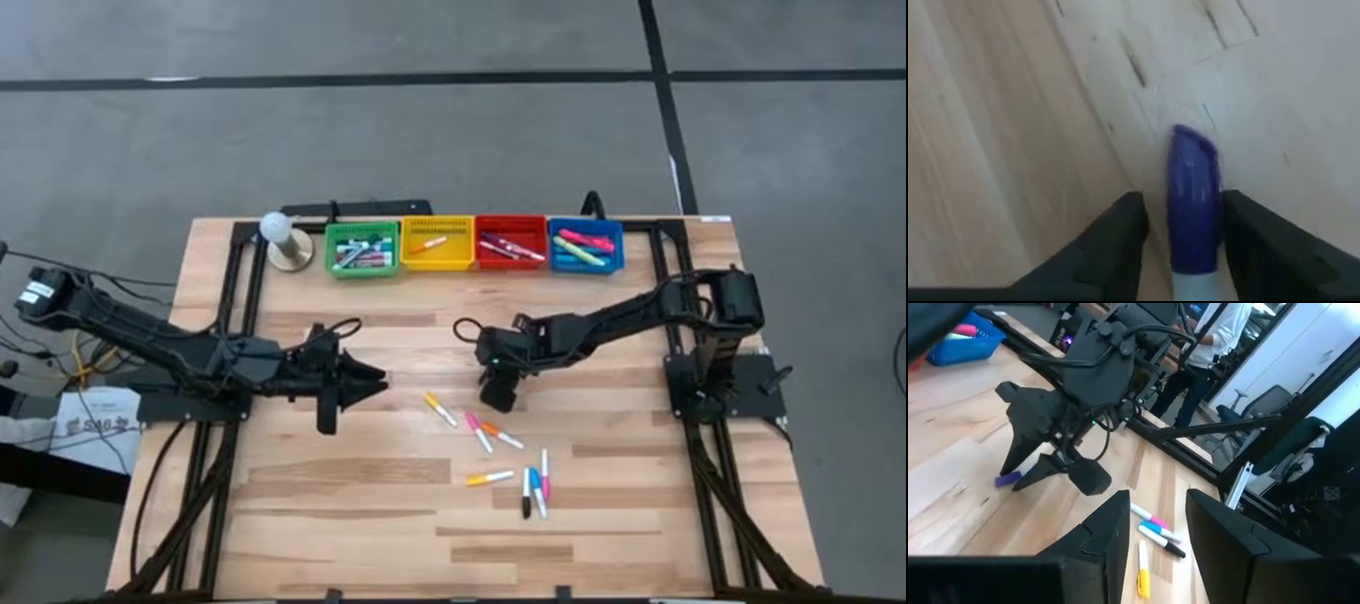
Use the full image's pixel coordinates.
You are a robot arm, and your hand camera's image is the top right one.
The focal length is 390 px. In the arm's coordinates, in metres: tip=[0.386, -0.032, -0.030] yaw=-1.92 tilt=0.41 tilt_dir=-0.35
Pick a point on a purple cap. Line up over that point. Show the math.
Purple cap: at (1192, 189)
Going straight down, the gripper lands at: (1180, 203)
Gap right in the picture ≈ 0.000 m
Gap up in the picture ≈ 0.006 m
Picture right, in the arm's axes = (cos(yaw), sin(yaw)) = (cos(-1.92), sin(-1.92)) = (-0.342, -0.940)
Picture up, in the arm's axes = (-sin(yaw), cos(yaw)) = (0.940, -0.342)
Move = gap right × picture right + gap up × picture up = 0.000 × (-0.342, -0.940) + 0.006 × (0.940, -0.342) = (0.006, -0.002) m
New position = tip + move = (0.386, -0.032) + (0.006, -0.002) = (0.392, -0.034) m
Distance to move = √(0.006² + (-0.002)²) = 0.006 m
Already lined up (within 0.02 m)? 0.006 < 0.02, so yes
